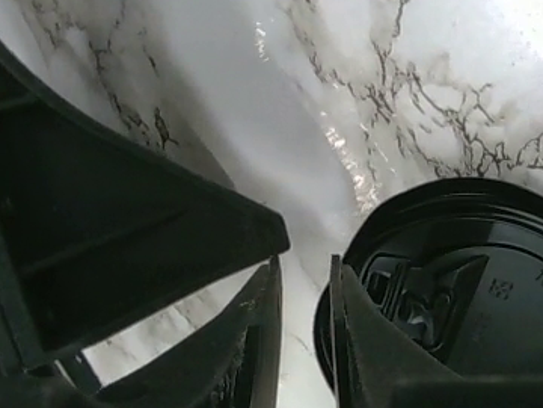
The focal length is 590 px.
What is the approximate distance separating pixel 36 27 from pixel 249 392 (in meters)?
0.229

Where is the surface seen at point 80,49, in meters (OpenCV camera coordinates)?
(-0.081, -0.066, 0.259)

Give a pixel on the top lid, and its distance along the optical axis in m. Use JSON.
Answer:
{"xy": [492, 293], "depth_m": 0.178}

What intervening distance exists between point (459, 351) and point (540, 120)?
82mm

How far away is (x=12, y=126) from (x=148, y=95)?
0.102 metres

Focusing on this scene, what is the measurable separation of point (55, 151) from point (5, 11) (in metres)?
0.148

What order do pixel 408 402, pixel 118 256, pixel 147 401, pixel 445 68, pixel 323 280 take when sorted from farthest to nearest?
1. pixel 323 280
2. pixel 445 68
3. pixel 118 256
4. pixel 147 401
5. pixel 408 402

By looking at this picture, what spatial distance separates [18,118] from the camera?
153 mm

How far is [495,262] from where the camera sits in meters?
0.176

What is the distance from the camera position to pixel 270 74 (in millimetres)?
228

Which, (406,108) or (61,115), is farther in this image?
(406,108)

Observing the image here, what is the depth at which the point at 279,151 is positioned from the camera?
0.760 ft

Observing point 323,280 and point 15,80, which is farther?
point 323,280

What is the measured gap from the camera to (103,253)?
0.542ft

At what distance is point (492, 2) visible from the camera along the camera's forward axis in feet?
0.631

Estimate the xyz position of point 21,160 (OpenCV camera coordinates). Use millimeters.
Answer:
(-62, -11, 154)

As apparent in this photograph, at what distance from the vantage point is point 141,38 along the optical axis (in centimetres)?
24.7

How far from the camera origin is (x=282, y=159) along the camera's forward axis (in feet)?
0.760
